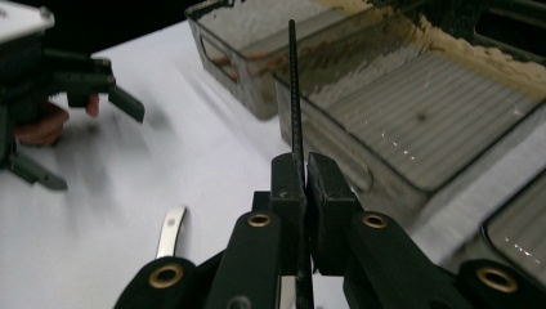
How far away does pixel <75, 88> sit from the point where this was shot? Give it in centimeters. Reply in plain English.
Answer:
Looking through the camera, pixel <75, 88> is about 26.0cm away.
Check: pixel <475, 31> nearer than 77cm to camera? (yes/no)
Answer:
yes
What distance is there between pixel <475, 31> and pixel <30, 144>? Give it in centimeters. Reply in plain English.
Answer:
Going straight from pixel <475, 31> to pixel <30, 144> covers 53.2cm.
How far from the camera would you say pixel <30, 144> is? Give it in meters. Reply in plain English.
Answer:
The camera sees pixel <30, 144> at a depth of 0.324m.
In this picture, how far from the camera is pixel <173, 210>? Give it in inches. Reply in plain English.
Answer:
The camera sees pixel <173, 210> at a depth of 9.5in.
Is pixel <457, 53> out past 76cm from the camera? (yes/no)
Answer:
no
